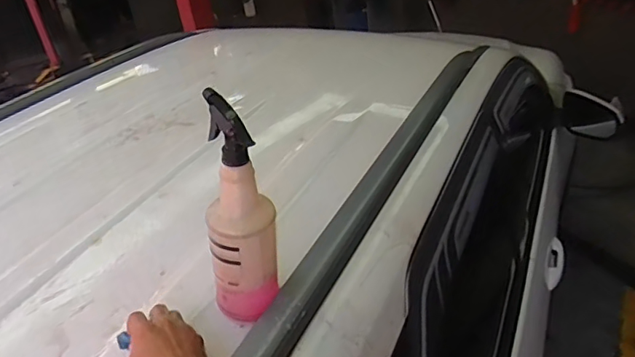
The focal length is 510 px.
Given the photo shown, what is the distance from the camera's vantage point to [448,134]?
1.289 m

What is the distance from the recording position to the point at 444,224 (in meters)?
0.914

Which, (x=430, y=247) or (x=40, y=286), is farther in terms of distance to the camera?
(x=430, y=247)

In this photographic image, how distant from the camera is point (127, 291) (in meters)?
0.739

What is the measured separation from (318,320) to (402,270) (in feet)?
0.601

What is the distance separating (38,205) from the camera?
957 mm

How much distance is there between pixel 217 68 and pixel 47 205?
80.5 cm

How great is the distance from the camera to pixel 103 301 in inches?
28.44

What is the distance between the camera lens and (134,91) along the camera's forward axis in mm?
1440

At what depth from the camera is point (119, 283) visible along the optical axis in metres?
0.751

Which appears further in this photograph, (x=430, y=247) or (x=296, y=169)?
(x=296, y=169)

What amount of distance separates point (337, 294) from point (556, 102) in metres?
2.395

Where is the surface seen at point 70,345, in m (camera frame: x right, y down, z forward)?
(-0.323, 0.218, 0.665)

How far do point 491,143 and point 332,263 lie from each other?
0.699 metres

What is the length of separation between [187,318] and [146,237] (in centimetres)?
18.8

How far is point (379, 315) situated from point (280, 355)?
6.70 inches

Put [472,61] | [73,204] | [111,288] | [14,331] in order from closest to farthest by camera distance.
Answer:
[14,331] → [111,288] → [73,204] → [472,61]

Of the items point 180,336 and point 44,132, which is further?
point 44,132

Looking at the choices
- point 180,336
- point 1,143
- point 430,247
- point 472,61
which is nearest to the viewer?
point 180,336

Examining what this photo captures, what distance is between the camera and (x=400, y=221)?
84.4 cm

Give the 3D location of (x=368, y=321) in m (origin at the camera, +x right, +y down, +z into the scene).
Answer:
(0.070, 0.198, 0.704)

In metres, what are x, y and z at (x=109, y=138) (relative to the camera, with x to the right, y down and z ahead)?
(-0.477, -0.093, 1.168)

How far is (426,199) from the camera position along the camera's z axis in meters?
0.908
